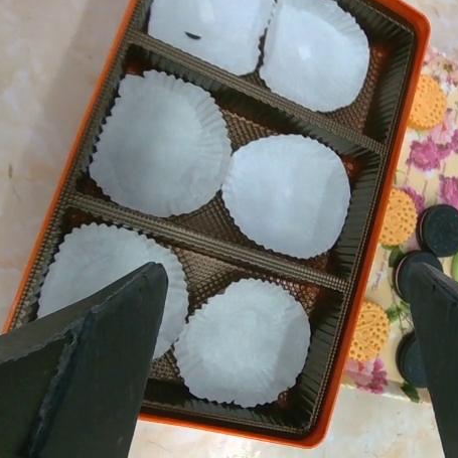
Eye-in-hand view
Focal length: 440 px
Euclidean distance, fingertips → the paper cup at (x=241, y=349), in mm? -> 186mm in a straight line.
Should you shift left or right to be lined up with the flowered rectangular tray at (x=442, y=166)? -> I'm going with right.
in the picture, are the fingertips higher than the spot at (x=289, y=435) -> Yes.
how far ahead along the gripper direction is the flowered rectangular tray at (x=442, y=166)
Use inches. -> 8.2in along the approach axis.
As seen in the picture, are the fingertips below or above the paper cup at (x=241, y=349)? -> In the picture, the fingertips are above the paper cup at (x=241, y=349).
